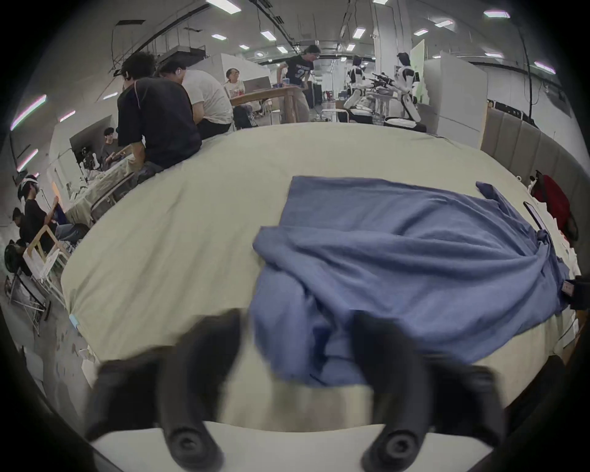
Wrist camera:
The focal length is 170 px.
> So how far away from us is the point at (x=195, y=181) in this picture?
Approx. 402 mm.
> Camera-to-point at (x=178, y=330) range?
Approx. 138 mm.
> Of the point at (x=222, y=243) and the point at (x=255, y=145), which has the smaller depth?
The point at (x=222, y=243).
